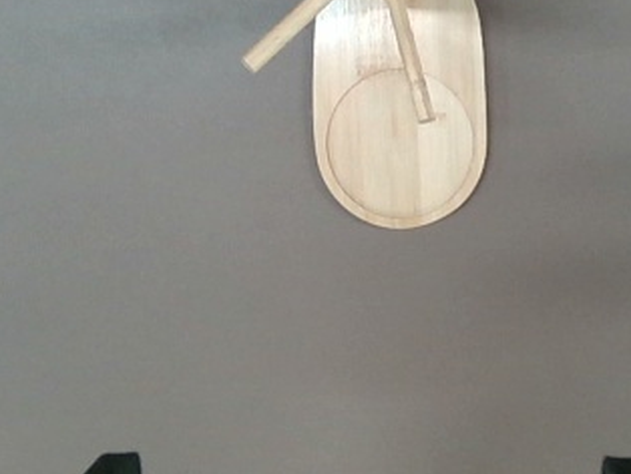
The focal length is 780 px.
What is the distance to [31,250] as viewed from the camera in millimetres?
687

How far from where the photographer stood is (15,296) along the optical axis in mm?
698

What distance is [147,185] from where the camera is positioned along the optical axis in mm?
662

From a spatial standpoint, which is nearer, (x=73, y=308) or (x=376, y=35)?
(x=376, y=35)

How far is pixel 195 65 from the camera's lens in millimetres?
636

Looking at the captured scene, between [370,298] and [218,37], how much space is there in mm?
245

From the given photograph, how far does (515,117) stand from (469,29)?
0.079m

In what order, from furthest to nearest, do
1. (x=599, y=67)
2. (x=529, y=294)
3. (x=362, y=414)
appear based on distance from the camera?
1. (x=362, y=414)
2. (x=529, y=294)
3. (x=599, y=67)

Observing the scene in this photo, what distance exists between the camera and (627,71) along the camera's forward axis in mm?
589

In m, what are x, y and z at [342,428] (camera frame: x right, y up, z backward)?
(0.025, -0.166, -0.685)

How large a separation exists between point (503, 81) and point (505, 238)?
128 millimetres

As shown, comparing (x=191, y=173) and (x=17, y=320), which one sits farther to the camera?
(x=17, y=320)

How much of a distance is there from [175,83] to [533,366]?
1.239 ft

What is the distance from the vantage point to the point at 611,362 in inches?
25.17

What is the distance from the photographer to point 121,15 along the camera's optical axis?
0.635m

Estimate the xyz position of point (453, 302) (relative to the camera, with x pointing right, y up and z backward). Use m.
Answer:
(0.116, -0.055, -0.647)

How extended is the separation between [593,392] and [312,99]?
34.3cm

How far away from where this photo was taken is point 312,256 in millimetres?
656

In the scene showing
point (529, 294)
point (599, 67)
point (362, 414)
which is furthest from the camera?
point (362, 414)

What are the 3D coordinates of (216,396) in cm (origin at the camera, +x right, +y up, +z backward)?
(-8.3, -13.7, -69.4)

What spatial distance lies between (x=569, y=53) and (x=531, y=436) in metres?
0.328

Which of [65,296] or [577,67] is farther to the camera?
[65,296]

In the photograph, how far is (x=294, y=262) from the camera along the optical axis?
0.659m
